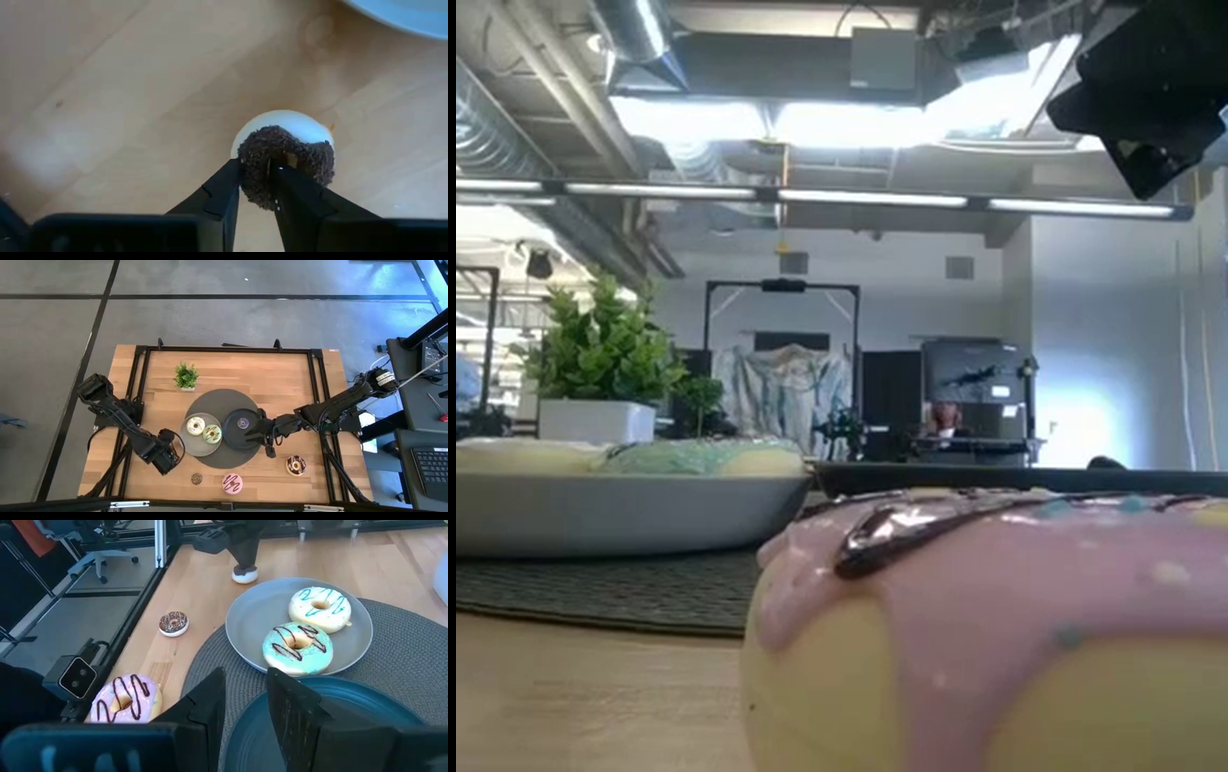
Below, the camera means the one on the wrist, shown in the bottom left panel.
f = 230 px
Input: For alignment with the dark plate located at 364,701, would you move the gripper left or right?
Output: Right
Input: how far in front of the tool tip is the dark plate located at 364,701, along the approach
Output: 10.7 cm
